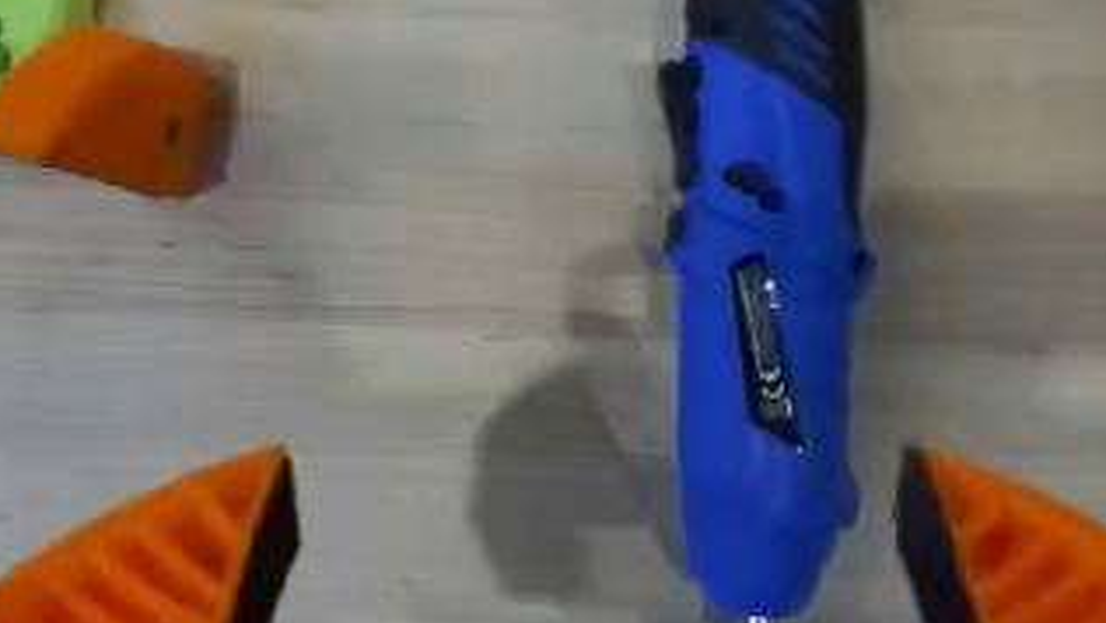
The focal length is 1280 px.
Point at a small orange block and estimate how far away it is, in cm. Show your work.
Position in the image: (103, 110)
Endpoints: (79, 172), (118, 33)
Apparent size = sqrt((118 - 79)^2 + (172 - 33)^2) = 144 px
Actual size ≈ 3.7 cm
Depth = focal length * actual size / apparent size = 1280 * 3.7 / 144 = 32.9 cm
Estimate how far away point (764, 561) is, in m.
0.34
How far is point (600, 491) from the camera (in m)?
0.38
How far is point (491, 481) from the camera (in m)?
0.38
